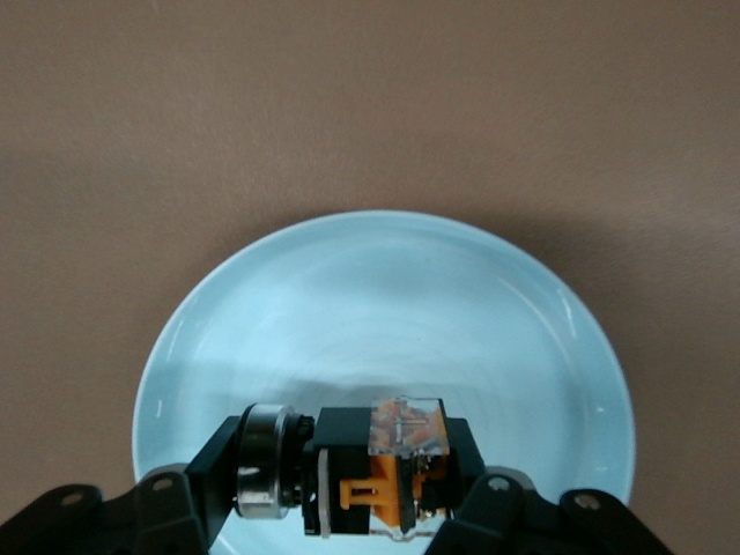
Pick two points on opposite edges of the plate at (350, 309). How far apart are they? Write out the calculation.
Actual size ≈ 16.6 cm
Opposite edges: (158, 339), (618, 364)
Size in the image = √((618 - 158)² + (364 - 339)²) = 461 px
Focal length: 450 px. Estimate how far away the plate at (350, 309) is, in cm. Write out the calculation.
Distance from the camera = focal length · actual size / size in the image = 450 · 16.6 / 461 = 16.2 cm
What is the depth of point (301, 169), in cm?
17.1
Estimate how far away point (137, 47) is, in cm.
16.6
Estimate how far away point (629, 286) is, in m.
0.175
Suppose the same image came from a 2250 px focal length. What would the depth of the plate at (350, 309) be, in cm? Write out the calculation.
Distance from the camera = focal length · actual size / size in the image = 2250 · 16.6 / 461 = 81.0 cm
